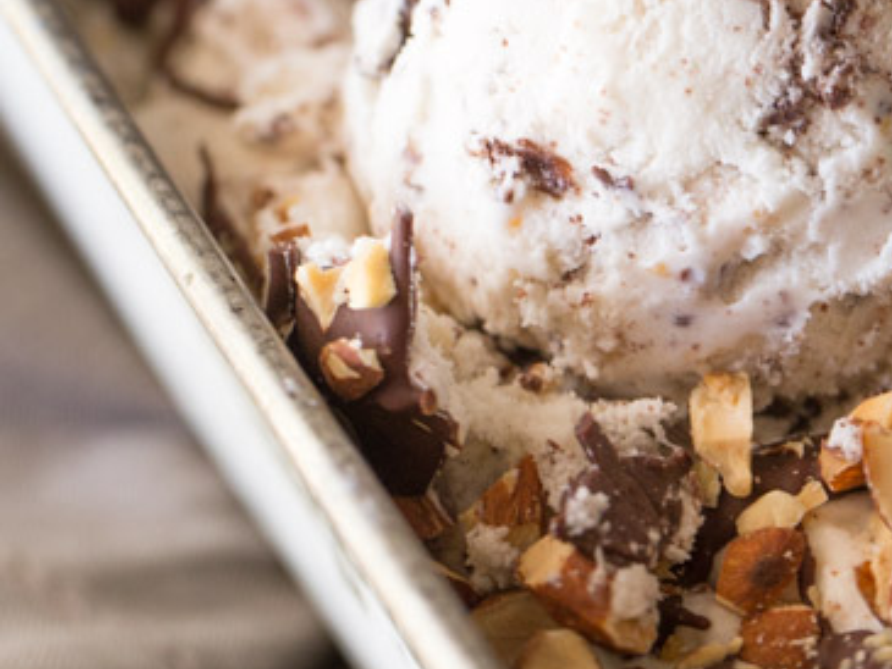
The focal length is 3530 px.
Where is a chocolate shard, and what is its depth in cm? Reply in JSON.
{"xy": [389, 340], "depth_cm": 23.1}
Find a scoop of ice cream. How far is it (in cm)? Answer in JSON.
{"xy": [766, 81], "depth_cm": 23.5}
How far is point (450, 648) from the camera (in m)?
0.211
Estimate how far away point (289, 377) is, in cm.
22.5
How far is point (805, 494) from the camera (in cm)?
23.4
